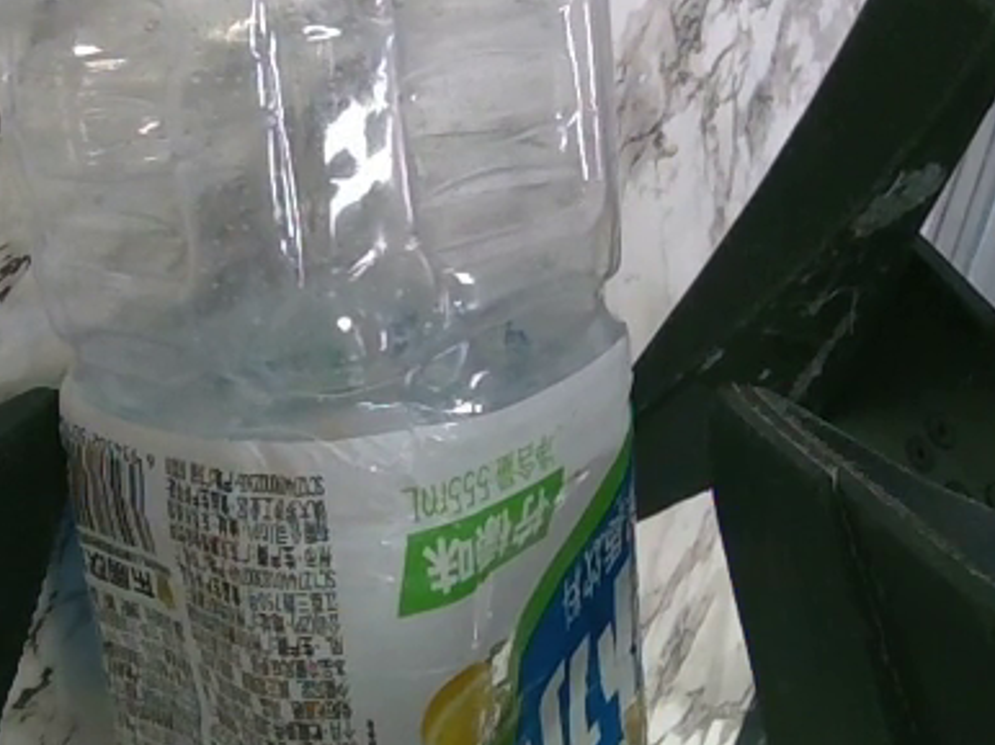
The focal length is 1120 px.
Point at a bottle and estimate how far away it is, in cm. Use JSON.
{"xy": [449, 534], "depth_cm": 11.8}
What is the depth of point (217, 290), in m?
0.130
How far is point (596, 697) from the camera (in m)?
0.143
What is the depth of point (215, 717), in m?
0.122
